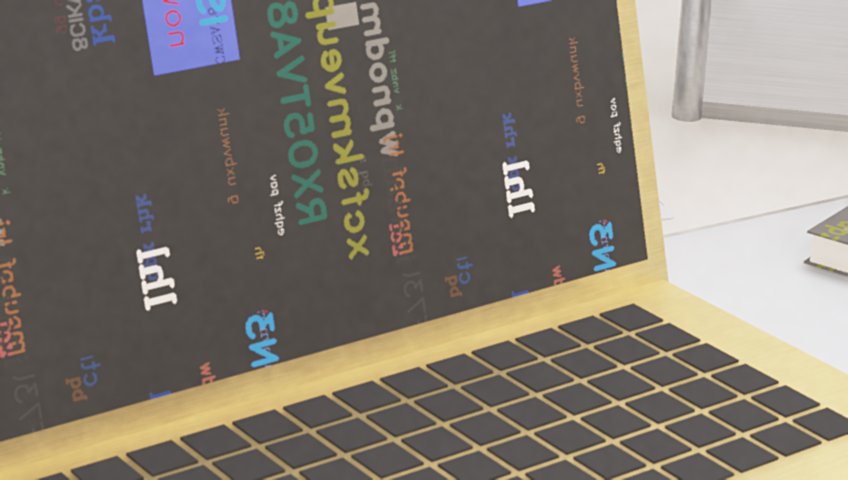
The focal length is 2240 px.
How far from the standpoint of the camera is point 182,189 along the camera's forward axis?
70.1 centimetres

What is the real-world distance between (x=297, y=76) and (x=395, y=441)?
4.82 inches

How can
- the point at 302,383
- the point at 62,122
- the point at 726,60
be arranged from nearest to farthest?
the point at 62,122, the point at 302,383, the point at 726,60

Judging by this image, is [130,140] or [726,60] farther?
[726,60]

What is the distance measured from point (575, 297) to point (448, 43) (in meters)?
0.11

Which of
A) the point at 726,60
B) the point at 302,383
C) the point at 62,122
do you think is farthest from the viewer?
the point at 726,60

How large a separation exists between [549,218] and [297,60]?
11.8 centimetres

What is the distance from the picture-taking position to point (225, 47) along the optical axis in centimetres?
70.7

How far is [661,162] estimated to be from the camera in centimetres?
96.1

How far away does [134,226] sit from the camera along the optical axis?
692 mm

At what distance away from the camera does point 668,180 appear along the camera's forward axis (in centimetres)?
94.2

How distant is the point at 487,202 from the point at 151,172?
131 millimetres

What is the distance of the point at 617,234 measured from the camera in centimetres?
80.6

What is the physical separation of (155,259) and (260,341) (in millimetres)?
47

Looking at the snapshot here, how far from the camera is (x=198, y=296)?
707 millimetres

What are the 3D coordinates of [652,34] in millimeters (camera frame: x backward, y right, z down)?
(-1128, 115, -103)

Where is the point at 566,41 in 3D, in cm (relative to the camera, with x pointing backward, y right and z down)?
(-78.7, 5.0, -7.0)

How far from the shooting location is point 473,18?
0.76 m

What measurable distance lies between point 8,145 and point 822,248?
0.34 meters

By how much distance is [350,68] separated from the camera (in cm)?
73.5

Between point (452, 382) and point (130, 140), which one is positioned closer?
point (130, 140)

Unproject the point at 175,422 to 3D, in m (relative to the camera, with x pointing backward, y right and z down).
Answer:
(-0.704, -0.078, 0.057)

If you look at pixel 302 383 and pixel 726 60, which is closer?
pixel 302 383
